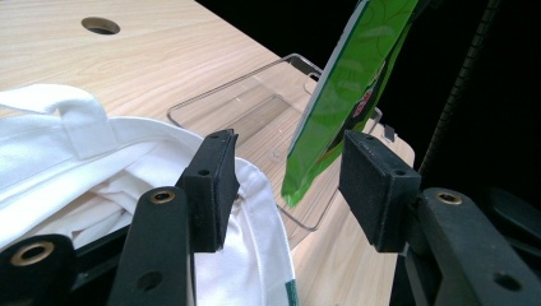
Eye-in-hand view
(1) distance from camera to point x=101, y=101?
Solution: approx. 31.2 cm
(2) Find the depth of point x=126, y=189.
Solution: approx. 21.2 cm
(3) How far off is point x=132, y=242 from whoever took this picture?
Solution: approx. 5.8 cm
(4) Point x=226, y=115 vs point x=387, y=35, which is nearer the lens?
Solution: point x=387, y=35
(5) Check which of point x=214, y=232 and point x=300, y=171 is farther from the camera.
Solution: point x=300, y=171
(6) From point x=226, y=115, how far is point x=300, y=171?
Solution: approx. 25.0 cm
